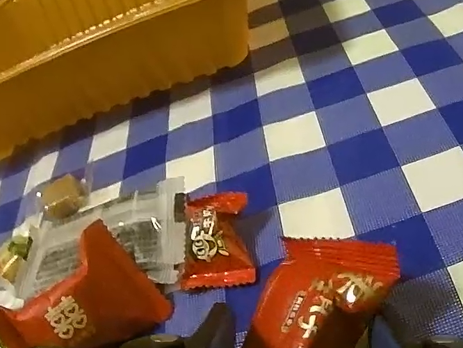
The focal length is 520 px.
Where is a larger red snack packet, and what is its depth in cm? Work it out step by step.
Position in the image: (318, 301)
Edges: (258, 304), (355, 346)
Size in pixels = √((355 − 258)² + (346 − 304)²) = 106 px
Real size ≈ 2.9 cm
Depth = focal length × real size / size in pixels = 520 × 2.9 / 106 = 14.2 cm
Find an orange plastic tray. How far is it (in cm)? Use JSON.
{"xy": [148, 12], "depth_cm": 25.8}
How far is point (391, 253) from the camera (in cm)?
15.3
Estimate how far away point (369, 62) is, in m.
0.281
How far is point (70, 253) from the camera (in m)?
0.215
